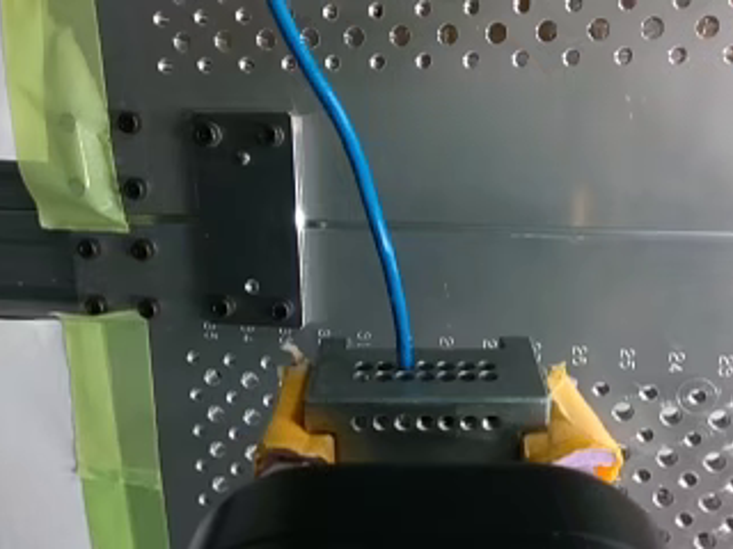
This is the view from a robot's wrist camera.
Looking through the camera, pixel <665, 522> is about 30.6 cm away.
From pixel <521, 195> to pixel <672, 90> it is 7.1 cm.
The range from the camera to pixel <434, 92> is 29.2 cm.
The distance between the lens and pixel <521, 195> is 29.2 cm.
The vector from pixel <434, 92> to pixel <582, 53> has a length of 6.2 cm.
